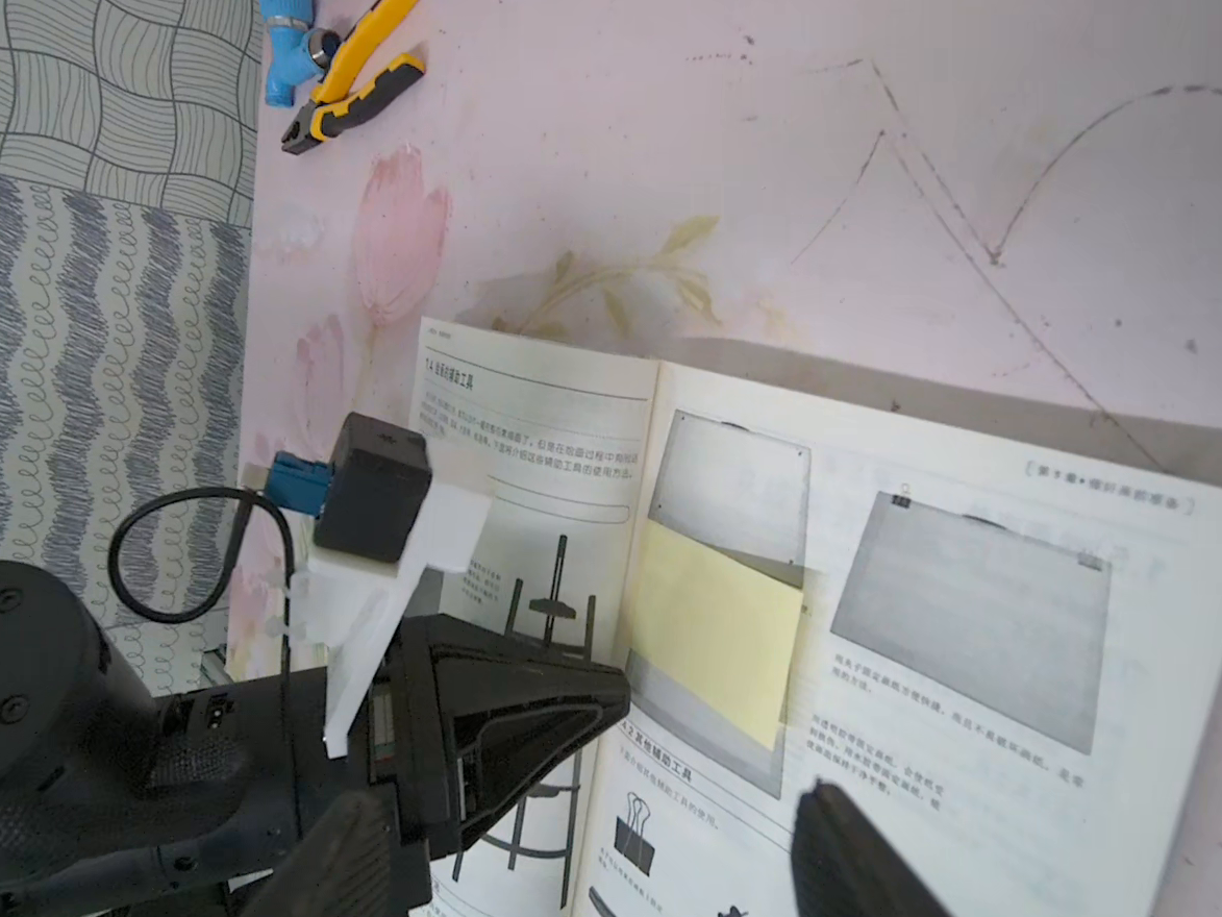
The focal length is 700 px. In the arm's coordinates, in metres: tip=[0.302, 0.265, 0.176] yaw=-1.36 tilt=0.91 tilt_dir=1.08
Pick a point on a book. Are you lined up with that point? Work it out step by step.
Book: at (914, 611)
Going straight down, the gripper lands at: (958, 643)
Gap right in the image ≈ -0.013 m
Gap up in the image ≈ 0.008 m
Image right, in the arm's axes = (cos(yaw), sin(yaw)) = (cos(-1.36), sin(-1.36)) = (0.209, -0.978)
Image up, in the arm's axes = (-sin(yaw), cos(yaw)) = (0.978, 0.209)
Move = gap right · image right + gap up · image up = -0.013 · (0.209, -0.978) + 0.008 · (0.978, 0.209) = (0.005, 0.014) m
New position = tip + move = (0.302, 0.265) + (0.005, 0.014) = (0.307, 0.279) m
Distance to move = √(0.005² + 0.014²) = 0.015 m
Lined up (within 0.02 m)? 0.015 < 0.02, so yes
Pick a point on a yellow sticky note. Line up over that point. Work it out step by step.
Yellow sticky note: at (712, 619)
Going straight down, the gripper lands at: (958, 643)
Gap right in the image ≈ -0.084 m
Gap up in the image ≈ -0.004 m
Image right, in the arm's axes = (cos(yaw), sin(yaw)) = (cos(-1.36), sin(-1.36)) = (0.209, -0.978)
Image up, in the arm's axes = (-sin(yaw), cos(yaw)) = (0.978, 0.209)
Move = gap right · image right + gap up · image up = -0.084 · (0.209, -0.978) + (-0.004) · (0.978, 0.209) = (-0.021, 0.081) m
New position = tip + move = (0.302, 0.265) + (-0.021, 0.081) = (0.281, 0.346) m
Distance to move = √((-0.021)² + 0.081²) = 0.084 m
Lined up to begin with (within 0.02 m)? 0.084 ≥ 0.02, so no
